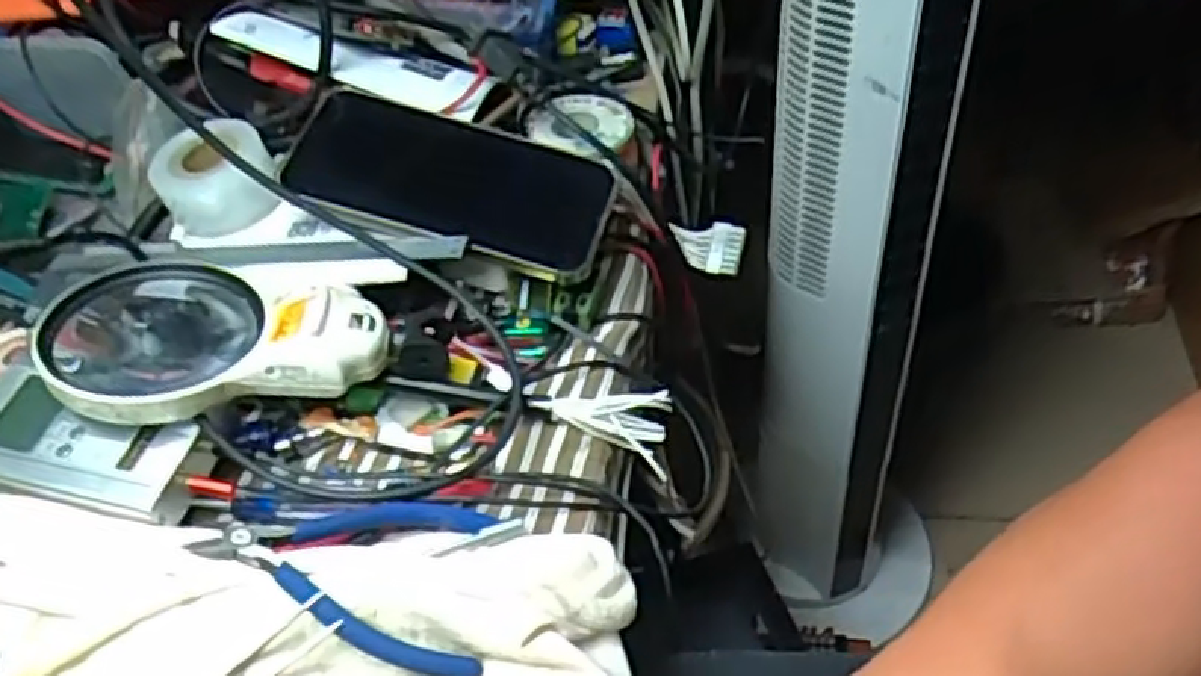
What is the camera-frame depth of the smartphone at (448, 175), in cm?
52.6
